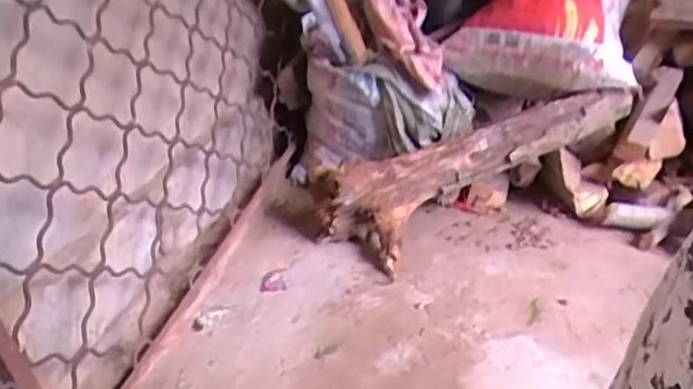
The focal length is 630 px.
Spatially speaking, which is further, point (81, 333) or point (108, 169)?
point (108, 169)

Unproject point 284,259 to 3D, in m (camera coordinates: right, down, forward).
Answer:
(-0.136, 0.144, 1.390)

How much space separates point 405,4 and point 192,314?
950mm

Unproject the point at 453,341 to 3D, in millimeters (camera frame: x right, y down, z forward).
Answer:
(191, 261, 1124)

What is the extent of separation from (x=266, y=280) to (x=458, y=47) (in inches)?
27.07

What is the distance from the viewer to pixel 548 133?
1353 millimetres

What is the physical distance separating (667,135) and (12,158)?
50.07 inches

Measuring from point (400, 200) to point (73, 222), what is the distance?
2.187ft

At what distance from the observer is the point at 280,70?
1774 millimetres

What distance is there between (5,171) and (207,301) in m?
0.442

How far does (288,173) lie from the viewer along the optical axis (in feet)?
5.817

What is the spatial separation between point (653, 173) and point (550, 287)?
0.398 metres

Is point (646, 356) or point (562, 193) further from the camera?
point (562, 193)

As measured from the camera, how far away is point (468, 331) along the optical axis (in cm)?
114.6

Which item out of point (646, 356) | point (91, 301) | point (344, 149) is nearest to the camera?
point (646, 356)

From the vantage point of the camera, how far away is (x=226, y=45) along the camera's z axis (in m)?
1.505

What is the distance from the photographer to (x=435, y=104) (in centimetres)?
145.3

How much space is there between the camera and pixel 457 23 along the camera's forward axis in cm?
153.7

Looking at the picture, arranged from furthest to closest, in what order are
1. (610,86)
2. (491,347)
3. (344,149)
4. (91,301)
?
(344,149) → (610,86) → (491,347) → (91,301)

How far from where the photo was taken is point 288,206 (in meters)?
1.582

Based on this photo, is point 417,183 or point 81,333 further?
point 417,183

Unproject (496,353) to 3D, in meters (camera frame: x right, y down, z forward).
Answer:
(0.262, 0.278, 1.103)

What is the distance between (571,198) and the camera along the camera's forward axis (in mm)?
1441
